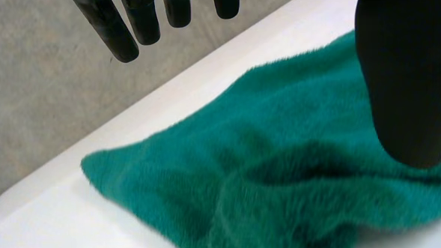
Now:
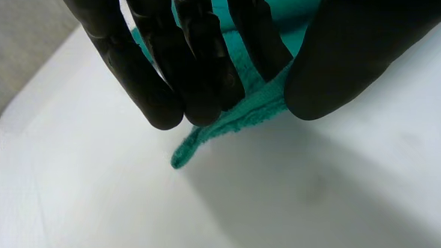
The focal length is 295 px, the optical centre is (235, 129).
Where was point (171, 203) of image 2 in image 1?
out of view
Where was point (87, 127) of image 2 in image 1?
out of view
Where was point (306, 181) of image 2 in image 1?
out of view
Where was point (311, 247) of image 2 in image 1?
out of view
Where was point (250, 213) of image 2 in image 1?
out of view
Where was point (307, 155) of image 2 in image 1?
out of view
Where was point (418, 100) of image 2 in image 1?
out of view
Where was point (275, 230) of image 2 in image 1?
out of view
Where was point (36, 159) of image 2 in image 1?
out of view
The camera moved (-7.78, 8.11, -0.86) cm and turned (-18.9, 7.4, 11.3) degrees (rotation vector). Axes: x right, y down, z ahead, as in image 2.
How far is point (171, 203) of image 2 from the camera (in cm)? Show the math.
Match in image 1: out of view, so can't triangulate
Estimated depth ~ 21.5 cm
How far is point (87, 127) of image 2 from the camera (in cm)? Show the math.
Match in image 1: out of view, so can't triangulate
Estimated depth ~ 33.3 cm
